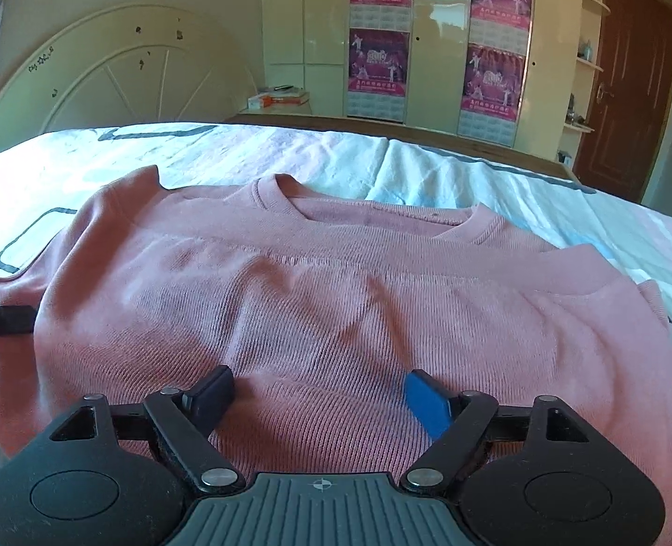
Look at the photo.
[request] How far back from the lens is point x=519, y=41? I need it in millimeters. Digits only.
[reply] 1634
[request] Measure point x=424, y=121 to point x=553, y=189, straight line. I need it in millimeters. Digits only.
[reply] 2073
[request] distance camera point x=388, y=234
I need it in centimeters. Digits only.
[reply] 24.0
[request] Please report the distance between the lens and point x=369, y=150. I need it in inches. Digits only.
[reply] 15.5
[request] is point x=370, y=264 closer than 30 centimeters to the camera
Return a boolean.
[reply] True
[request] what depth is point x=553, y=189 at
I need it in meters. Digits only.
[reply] 0.352
